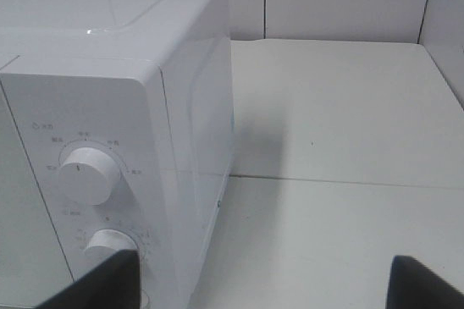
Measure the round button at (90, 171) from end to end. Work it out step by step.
Actual span ~ 4.0 cm
Opposite edges: (74, 200), (103, 151)
Apparent span = sqrt((103 - 74)**2 + (200 - 151)**2) = 57 px
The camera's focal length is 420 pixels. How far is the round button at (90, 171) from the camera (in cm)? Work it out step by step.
Depth = focal length * actual span / apparent span = 420 * 4.0 / 57 = 29.5 cm
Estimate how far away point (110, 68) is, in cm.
26.7
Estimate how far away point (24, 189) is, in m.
0.31
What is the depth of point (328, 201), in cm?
54.7
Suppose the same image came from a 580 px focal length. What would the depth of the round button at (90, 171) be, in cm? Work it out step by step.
Depth = focal length * actual span / apparent span = 580 * 4.0 / 57 = 40.7 cm
